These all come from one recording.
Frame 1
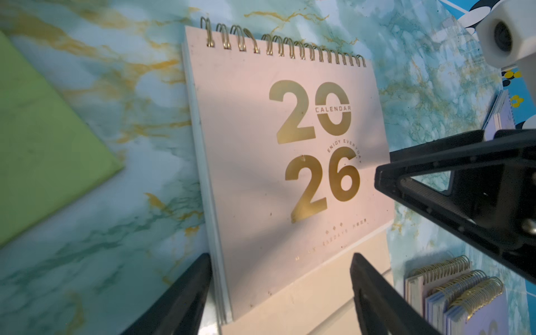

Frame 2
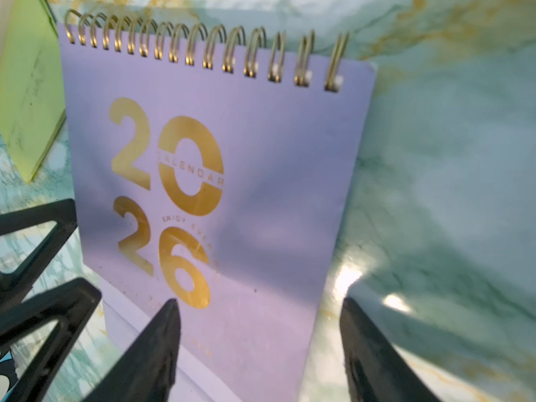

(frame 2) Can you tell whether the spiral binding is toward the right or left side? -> left
